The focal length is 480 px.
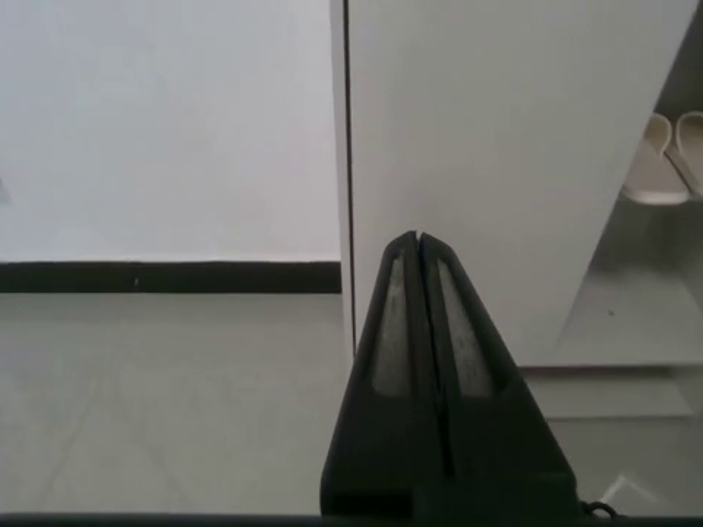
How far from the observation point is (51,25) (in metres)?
0.519

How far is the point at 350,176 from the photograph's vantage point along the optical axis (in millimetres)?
346

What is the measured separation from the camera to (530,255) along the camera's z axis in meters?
0.400

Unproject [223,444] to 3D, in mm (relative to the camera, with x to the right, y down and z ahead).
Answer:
(-151, 214, 576)

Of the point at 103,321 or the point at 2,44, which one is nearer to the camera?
the point at 2,44

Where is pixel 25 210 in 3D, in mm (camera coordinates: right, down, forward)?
(-438, -72, 672)

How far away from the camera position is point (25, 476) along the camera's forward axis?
558 mm

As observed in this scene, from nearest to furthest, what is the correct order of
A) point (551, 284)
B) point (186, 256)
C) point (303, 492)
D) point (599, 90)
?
point (599, 90)
point (551, 284)
point (303, 492)
point (186, 256)

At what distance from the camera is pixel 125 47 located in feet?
1.739

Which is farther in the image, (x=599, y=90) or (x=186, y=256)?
(x=186, y=256)

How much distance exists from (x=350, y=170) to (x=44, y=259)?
1.944 ft

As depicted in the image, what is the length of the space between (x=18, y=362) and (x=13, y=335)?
0.052 metres

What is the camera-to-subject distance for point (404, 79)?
0.987ft

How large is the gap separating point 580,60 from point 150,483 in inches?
22.81

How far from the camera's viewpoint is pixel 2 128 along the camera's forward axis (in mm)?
597

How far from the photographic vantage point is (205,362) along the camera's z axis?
66.2cm

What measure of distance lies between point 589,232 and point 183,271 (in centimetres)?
56.0

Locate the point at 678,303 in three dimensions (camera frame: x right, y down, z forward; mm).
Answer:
(397, 49, 558)

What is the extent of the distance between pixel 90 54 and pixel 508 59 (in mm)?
461

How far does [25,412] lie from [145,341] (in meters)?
0.158

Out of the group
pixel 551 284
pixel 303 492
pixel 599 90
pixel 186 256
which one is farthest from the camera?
pixel 186 256

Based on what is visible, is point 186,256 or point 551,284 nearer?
point 551,284

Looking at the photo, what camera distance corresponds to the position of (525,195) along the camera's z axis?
0.360 m
